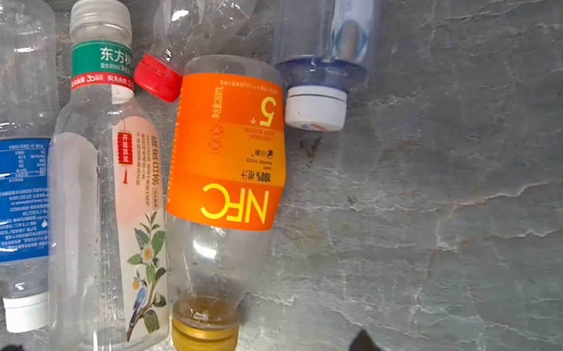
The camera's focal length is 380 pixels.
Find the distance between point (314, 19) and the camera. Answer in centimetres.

Approximately 20.2 cm.

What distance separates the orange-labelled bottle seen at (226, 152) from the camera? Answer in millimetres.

Approximately 202 mm.

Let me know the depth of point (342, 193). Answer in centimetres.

Approximately 25.0 cm.

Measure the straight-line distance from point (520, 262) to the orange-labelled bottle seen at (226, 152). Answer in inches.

Approximately 6.5 in.

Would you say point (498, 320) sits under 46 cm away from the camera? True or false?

True.

